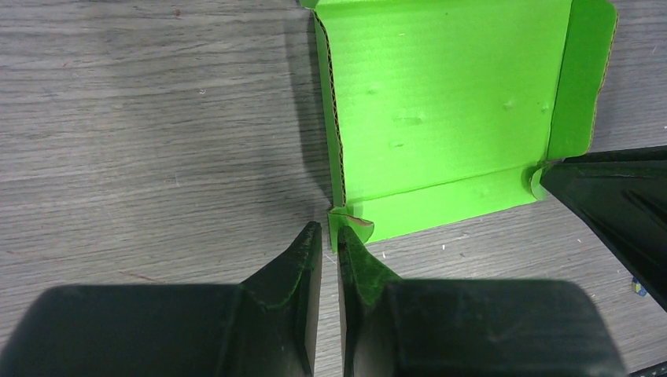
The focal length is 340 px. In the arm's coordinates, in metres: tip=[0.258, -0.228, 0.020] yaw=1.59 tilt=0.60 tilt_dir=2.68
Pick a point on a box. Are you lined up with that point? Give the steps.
Box: at (462, 78)
Spot straight below the gripper: (324, 226)
Gap right in the picture: about 0.060 m
Gap up in the picture: about 0.064 m
Picture right, in the arm's axes = (cos(yaw), sin(yaw)) = (cos(1.59), sin(1.59)) = (-0.019, 1.000)
Picture up, in the arm's axes = (-sin(yaw), cos(yaw)) = (-1.000, -0.019)
Move = gap right * picture right + gap up * picture up = 0.060 * (-0.019, 1.000) + 0.064 * (-1.000, -0.019) = (-0.065, 0.059) m
Target = tip + move = (0.258, -0.228) + (-0.065, 0.059) = (0.193, -0.169) m
Distance to move = sqrt((-0.065)^2 + 0.059^2) = 0.088 m
Lined up (within 0.02 m)? 0.088 >= 0.02, so no
